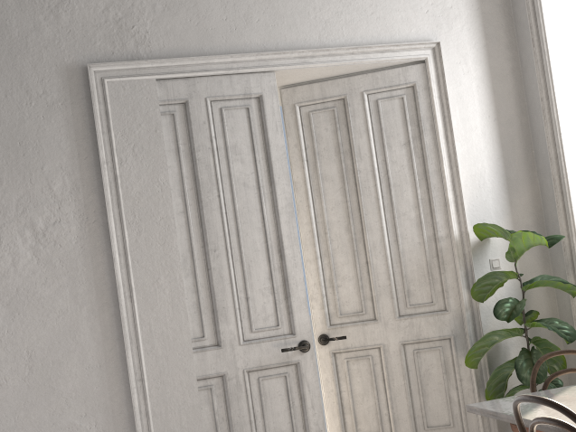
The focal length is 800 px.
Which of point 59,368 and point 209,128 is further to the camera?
point 209,128

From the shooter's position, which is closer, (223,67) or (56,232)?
(56,232)

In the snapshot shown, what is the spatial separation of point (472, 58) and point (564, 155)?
3.15 ft

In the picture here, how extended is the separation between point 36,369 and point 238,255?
142 cm

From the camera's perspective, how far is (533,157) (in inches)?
225

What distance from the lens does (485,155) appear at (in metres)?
5.63

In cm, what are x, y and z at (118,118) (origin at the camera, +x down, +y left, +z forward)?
(-61, 106, 511)

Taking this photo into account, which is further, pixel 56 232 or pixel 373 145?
pixel 373 145

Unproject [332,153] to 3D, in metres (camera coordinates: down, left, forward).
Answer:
(-0.44, -0.32, 5.73)

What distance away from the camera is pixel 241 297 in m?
5.18

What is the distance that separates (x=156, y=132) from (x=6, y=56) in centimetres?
100

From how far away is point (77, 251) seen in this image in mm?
4954

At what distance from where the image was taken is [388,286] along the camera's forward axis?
5.57 metres

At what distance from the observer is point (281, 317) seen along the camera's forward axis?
17.1ft

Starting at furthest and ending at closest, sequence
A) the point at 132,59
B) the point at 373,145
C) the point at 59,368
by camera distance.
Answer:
the point at 373,145
the point at 132,59
the point at 59,368

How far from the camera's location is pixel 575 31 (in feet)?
18.0

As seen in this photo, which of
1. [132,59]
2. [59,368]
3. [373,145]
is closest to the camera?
[59,368]

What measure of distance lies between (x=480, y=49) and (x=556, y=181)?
1088mm

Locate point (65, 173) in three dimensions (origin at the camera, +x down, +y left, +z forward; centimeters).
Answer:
(-26, 137, 500)

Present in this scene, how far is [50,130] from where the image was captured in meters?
5.01

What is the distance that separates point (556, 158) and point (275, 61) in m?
2.00

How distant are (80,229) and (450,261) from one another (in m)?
2.47

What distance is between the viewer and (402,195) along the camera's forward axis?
18.4 ft
